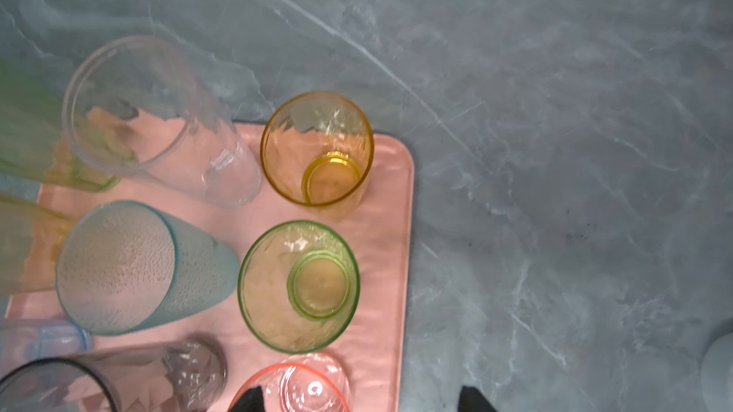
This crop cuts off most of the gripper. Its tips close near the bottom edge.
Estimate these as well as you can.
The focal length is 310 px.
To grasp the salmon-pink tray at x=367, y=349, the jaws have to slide right.
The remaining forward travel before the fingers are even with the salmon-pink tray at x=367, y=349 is 146 mm.
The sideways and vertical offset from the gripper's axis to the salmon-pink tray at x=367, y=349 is 11 mm right and 137 mm down.
